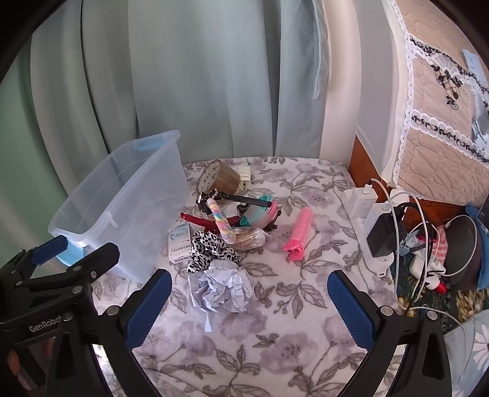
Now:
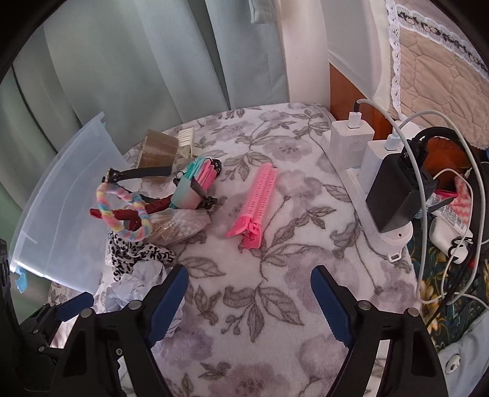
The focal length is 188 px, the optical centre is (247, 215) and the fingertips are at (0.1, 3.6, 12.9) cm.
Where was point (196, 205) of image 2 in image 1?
[263, 227]
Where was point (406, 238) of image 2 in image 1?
[388, 262]
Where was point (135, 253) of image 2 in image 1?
[219, 252]
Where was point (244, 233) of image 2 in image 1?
[292, 250]
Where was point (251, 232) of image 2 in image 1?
[297, 250]
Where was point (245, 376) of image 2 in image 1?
[289, 342]
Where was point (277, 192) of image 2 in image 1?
[311, 227]
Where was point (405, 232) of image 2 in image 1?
[388, 258]
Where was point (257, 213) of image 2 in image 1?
[302, 239]
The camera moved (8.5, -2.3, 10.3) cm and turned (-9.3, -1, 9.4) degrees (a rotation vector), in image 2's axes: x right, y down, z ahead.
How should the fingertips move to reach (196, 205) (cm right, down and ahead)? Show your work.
Same point in image 1: (263, 227)
Lens distortion: small
With the camera's turn undone = (263, 227) rotated by (9.3, 1, -9.4) degrees = (266, 193)
Disparity in x = 266 - 196 = 70 px
Pixels from centre = 266 - 247 = 19 px
Depth = (focal length * move right - pixels from centre * move ahead) / disparity = (188 * 8.5 - 19 * 10.3) / 70 = (1598 - 195.7) / 70 = 1402.3 / 70 = 20.0 cm
Right of the camera ≈ -5.7 cm
Down from the camera ≈ -1.1 cm
From the fingertips = (right, down, depth) - fingertips = (-5.7, -1.1, 20.0) - (0.1, 3.6, 12.9) = (-5.8, -4.7, 7.1) cm
Would the fingertips close on that exact spot? no
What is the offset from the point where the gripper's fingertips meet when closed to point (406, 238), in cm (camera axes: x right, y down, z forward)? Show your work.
Same point in image 1: (388, 262)
Lens distortion: too large to triangulate
Depth ≈ 13.4 cm
Right of the camera ≈ 15.4 cm
Down from the camera ≈ 2.2 cm
From the fingertips = (right, down, depth) - fingertips = (15.4, 2.2, 13.4) - (0.1, 3.6, 12.9) = (15.3, -1.4, 0.5) cm
Would the fingertips close on that exact spot? no
